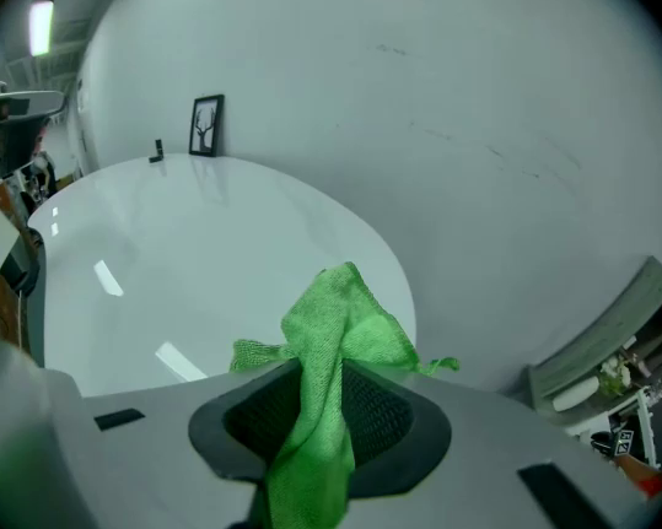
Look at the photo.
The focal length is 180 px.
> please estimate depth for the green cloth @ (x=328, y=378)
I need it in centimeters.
10.1
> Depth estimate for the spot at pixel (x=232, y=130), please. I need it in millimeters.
459
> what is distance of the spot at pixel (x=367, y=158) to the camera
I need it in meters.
0.380
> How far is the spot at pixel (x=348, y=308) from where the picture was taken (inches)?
4.7
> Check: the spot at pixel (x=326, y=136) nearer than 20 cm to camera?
no
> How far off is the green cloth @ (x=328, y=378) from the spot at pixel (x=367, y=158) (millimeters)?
421
